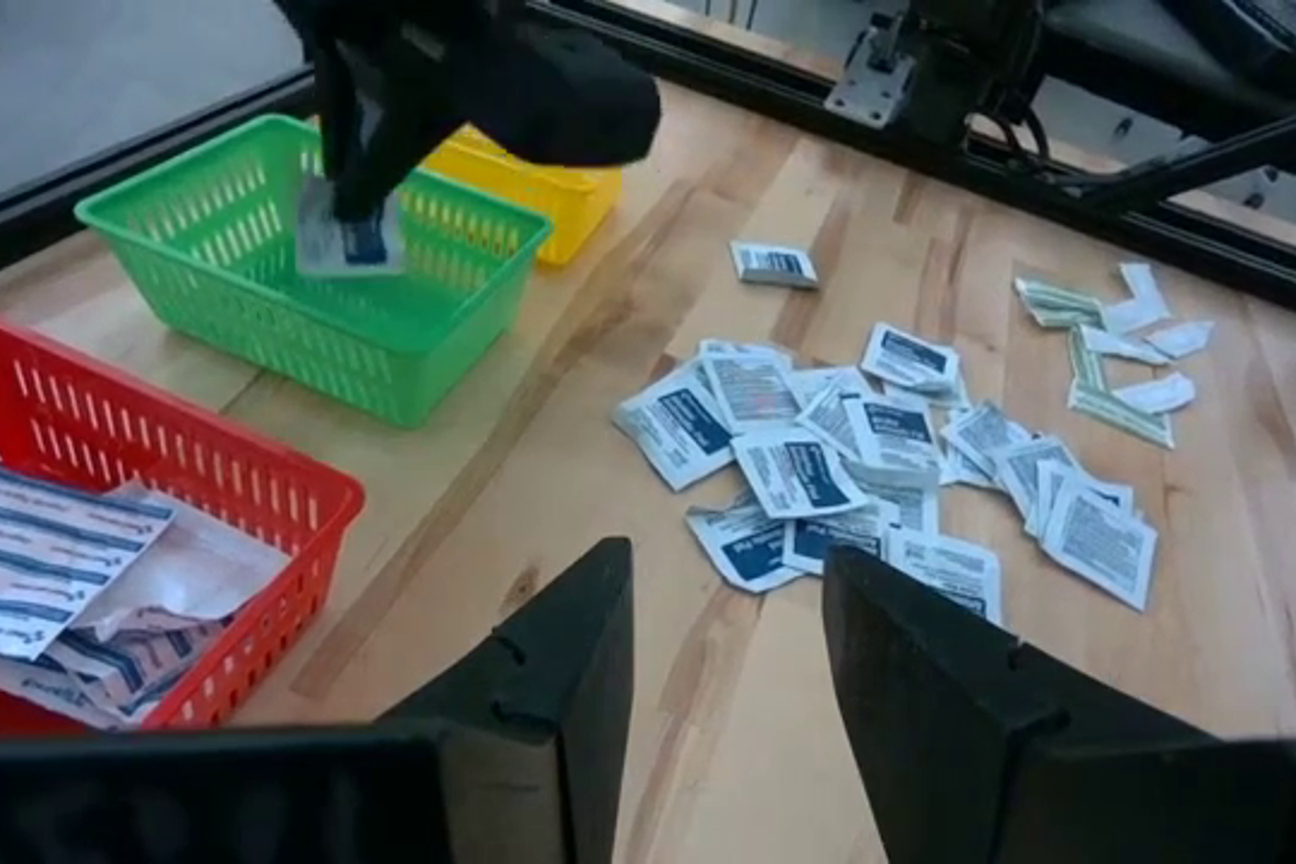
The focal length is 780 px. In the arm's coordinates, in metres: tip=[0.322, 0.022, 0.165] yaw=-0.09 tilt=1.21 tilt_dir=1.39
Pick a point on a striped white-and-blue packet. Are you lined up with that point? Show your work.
Striped white-and-blue packet: pixel (13, 543)
Spot straight below the gripper: below the picture
Gap right in the picture ~ -0.175 m
Gap up in the picture ~ 0.076 m
Picture right, in the arm's axes = (cos(yaw), sin(yaw)) = (cos(-0.09), sin(-0.09)) = (0.996, -0.090)
Picture up, in the arm's axes = (-sin(yaw), cos(yaw)) = (0.090, 0.996)
Move = gap right * picture right + gap up * picture up = -0.175 * (0.996, -0.090) + 0.076 * (0.090, 0.996) = (-0.167, 0.091) m
Target = tip + move = (0.322, 0.022) + (-0.167, 0.091) = (0.155, 0.113) m
Distance to move = sqrt((-0.167)**2 + 0.091**2) = 0.190 m
Lined up (within 0.02 m)? 0.190 >= 0.02, so no
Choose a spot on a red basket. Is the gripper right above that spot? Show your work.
Red basket: pixel (6, 397)
Spot straight below the gripper: below the picture
Gap right in the picture ~ -0.209 m
Gap up in the picture ~ 0.131 m
Picture right, in the arm's axes = (cos(yaw), sin(yaw)) = (cos(-0.09), sin(-0.09)) = (0.996, -0.090)
Picture up, in the arm's axes = (-sin(yaw), cos(yaw)) = (0.090, 0.996)
Move = gap right * picture right + gap up * picture up = -0.209 * (0.996, -0.090) + 0.131 * (0.090, 0.996) = (-0.196, 0.149) m
Target = tip + move = (0.322, 0.022) + (-0.196, 0.149) = (0.126, 0.171) m
Distance to move = sqrt((-0.196)**2 + 0.149**2) = 0.246 m
Lined up (within 0.02 m)? 0.246 >= 0.02, so no
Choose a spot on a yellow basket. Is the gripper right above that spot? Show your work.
Yellow basket: pixel (572, 193)
Spot straight below the gripper: below the picture
Gap right in the picture ~ -0.039 m
Gap up in the picture ~ 0.292 m
Picture right, in the arm's axes = (cos(yaw), sin(yaw)) = (cos(-0.09), sin(-0.09)) = (0.996, -0.090)
Picture up, in the arm's axes = (-sin(yaw), cos(yaw)) = (0.090, 0.996)
Move = gap right * picture right + gap up * picture up = -0.039 * (0.996, -0.090) + 0.292 * (0.090, 0.996) = (-0.013, 0.294) m
Target = tip + move = (0.322, 0.022) + (-0.013, 0.294) = (0.309, 0.316) m
Distance to move = sqrt((-0.013)**2 + 0.294**2) = 0.294 m
Lined up (within 0.02 m)? 0.294 >= 0.02, so no
